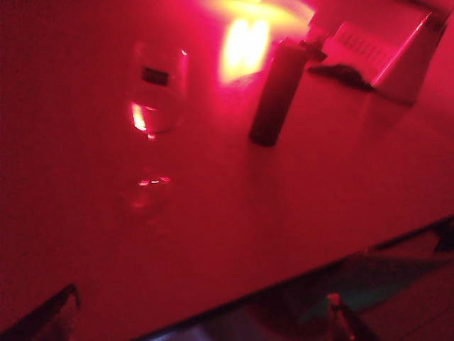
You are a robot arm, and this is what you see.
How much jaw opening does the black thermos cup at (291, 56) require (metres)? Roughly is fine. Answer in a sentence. The width across the black thermos cup at (291, 56) works out to 0.06 m.
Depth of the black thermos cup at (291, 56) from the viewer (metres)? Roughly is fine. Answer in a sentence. In camera coordinates, the black thermos cup at (291, 56) has a depth of 0.57 m.
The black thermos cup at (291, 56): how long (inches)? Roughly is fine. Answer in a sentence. The maximum extent of the black thermos cup at (291, 56) is roughly 8 in.
